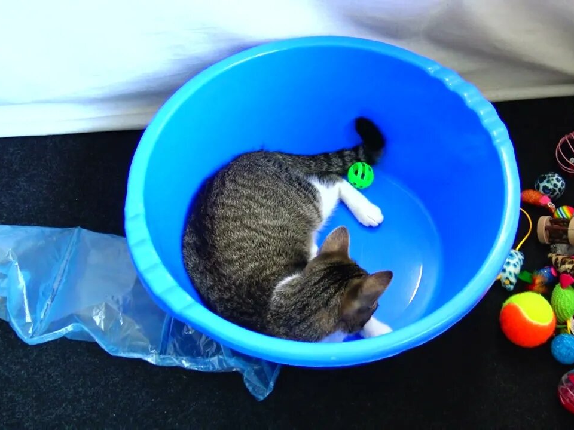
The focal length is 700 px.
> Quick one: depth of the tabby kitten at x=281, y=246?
761 mm
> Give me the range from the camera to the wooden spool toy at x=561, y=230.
835 mm
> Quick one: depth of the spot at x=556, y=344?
795 mm
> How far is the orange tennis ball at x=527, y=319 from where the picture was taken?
775 mm
